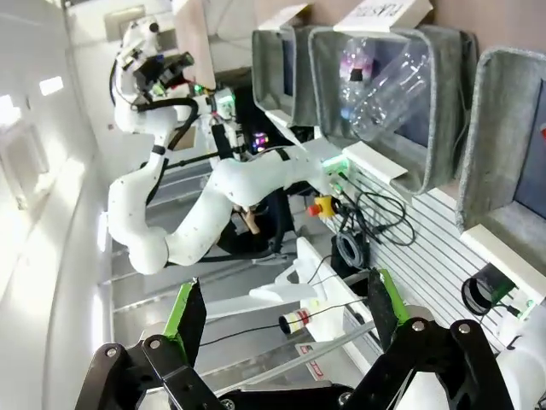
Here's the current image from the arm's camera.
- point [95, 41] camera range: 376 centimetres
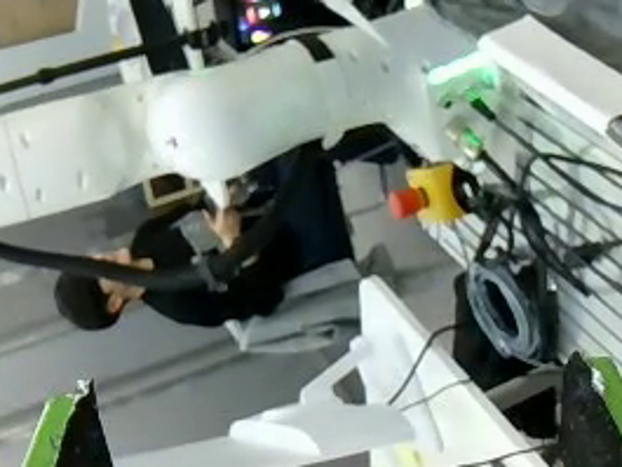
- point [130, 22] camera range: 196 centimetres
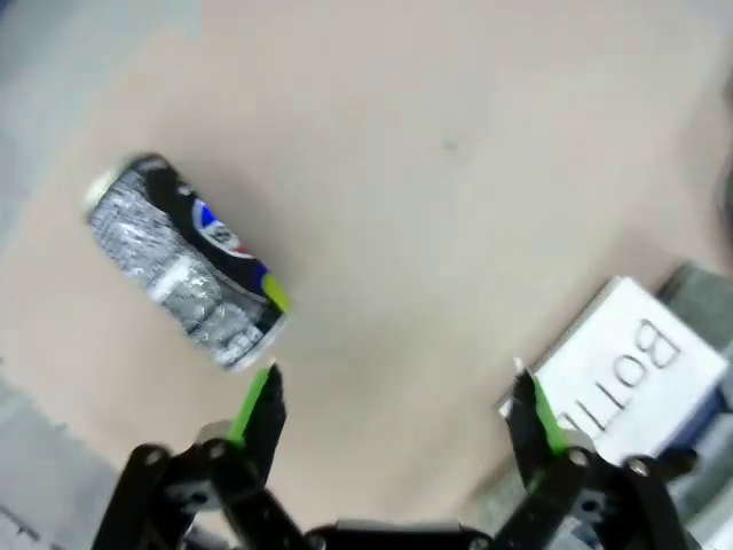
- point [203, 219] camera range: 20 centimetres
